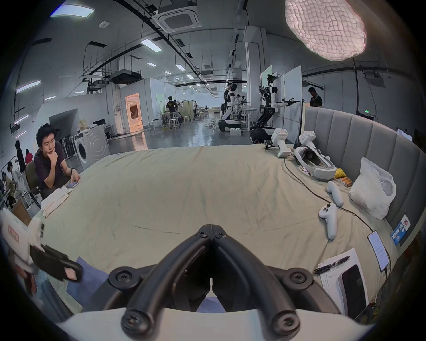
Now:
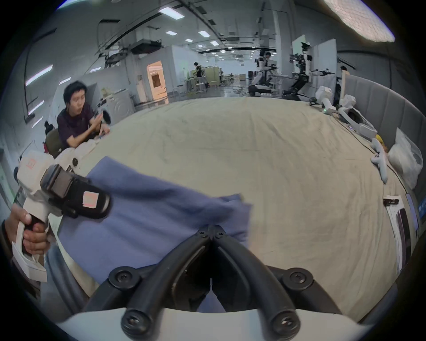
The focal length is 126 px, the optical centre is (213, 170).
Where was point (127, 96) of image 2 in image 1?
[102, 132]
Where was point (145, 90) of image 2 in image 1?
[122, 121]
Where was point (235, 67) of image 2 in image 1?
[209, 99]
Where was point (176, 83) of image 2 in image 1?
[152, 117]
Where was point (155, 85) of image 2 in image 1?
[133, 116]
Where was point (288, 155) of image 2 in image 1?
hidden
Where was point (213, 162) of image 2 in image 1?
[143, 243]
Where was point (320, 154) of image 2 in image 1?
[240, 231]
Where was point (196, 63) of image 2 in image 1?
[170, 97]
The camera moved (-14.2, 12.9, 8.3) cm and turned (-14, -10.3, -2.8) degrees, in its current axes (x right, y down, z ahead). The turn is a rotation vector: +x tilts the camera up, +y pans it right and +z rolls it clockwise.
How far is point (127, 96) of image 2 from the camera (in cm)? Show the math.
Match in image 1: (102, 132)
Lens distortion: too large to triangulate
Depth by eye ≈ 188.9 cm
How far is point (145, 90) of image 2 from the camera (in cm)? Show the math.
Match in image 1: (122, 121)
Lens distortion: too large to triangulate
Depth by eye ≈ 561.3 cm
